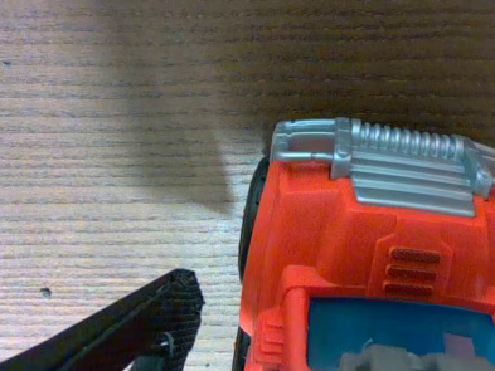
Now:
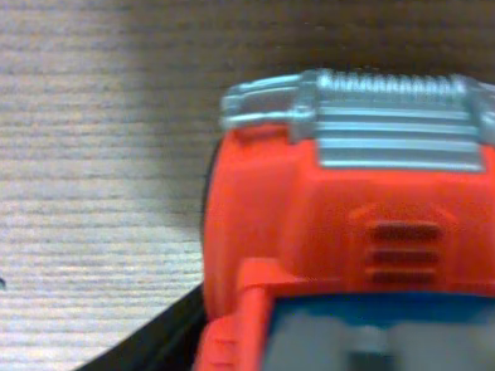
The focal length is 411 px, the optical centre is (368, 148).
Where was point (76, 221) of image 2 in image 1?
[116, 239]
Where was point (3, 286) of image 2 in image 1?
[49, 295]
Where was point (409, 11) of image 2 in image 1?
[403, 67]
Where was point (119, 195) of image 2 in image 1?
[154, 217]
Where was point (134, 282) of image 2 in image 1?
hidden
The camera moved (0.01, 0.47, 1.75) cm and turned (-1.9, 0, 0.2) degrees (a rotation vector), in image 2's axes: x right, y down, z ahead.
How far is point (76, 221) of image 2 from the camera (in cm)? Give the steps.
In image 1: (116, 239)
Lens distortion: small
With the camera's turn undone = (116, 239) rotated by (1.9, 0, -0.2) degrees = (118, 226)
Parallax in x = 118 - 76 = 42 px
Pixels from centre = 118 - 368 = -250 px
Depth = (focal length × move right - pixels from centre × move ahead) / parallax = (411 × 0.01 - (-250) × 1.75) / 42 = (4.11 - (-437.5)) / 42 = 441.61 / 42 = 10.5 cm
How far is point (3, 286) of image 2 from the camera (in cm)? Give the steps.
In image 1: (49, 295)
Lens distortion: too large to triangulate
Depth by eye ≈ 11.1 cm
